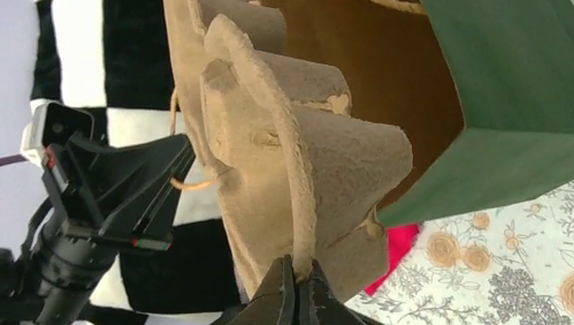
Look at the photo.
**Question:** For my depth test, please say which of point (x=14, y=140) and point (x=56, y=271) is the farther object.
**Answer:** point (x=14, y=140)

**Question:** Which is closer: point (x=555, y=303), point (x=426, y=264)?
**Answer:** point (x=555, y=303)

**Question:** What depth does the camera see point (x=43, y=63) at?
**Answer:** approx. 28.9 in

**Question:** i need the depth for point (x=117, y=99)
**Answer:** approx. 24.9 in

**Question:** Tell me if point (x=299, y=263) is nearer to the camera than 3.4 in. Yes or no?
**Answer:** no

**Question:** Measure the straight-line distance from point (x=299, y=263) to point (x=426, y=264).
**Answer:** approx. 18.1 in

